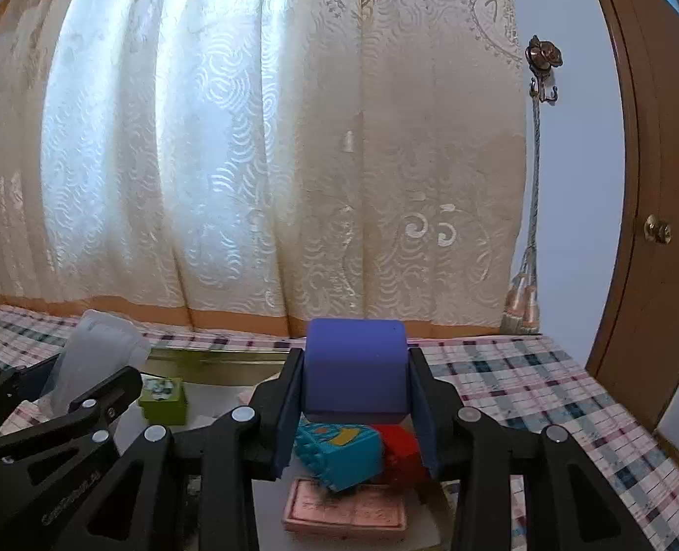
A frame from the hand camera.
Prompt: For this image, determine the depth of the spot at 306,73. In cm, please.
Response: 29.2 centimetres or so.

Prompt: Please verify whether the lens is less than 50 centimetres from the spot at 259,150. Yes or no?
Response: yes

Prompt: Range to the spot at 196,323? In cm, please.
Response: Around 40.4 centimetres.

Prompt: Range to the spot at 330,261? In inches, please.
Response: I'd say 14.5 inches.

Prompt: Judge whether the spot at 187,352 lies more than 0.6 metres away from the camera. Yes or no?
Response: no

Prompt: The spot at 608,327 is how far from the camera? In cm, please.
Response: Close to 47.8 centimetres.

